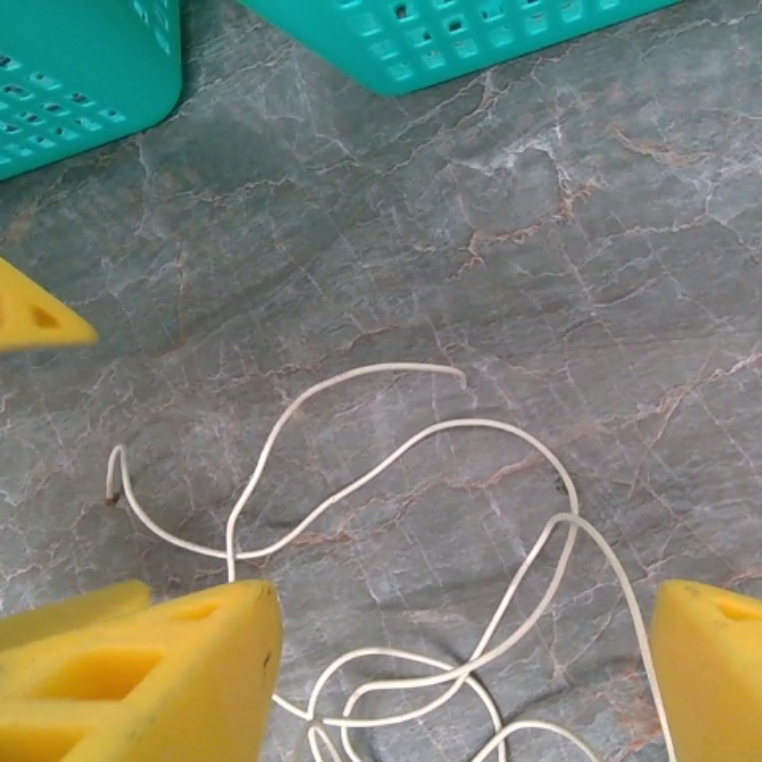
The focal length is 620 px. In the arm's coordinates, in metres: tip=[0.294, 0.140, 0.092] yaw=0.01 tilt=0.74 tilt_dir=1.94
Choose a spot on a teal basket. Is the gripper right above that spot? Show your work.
Teal basket: pixel (53, 78)
Where the gripper would land: (553, 570)
Offset right in the image ≈ -0.141 m
Offset up in the image ≈ 0.146 m
Image right, in the arm's axes = (cos(yaw), sin(yaw)) = (cos(0.01), sin(0.01)) = (1.000, 0.010)
Image up, in the arm's axes = (-sin(yaw), cos(yaw)) = (-0.010, 1.000)
Move = offset right × image right + offset up × image up = -0.141 × (1.000, 0.010) + 0.146 × (-0.010, 1.000) = (-0.142, 0.145) m
New position = tip + move = (0.294, 0.140) + (-0.142, 0.145) = (0.152, 0.285) m
Distance to move = √((-0.142)² + 0.145²) = 0.203 m
Lined up (within 0.02 m)? 0.203 ≥ 0.02, so no
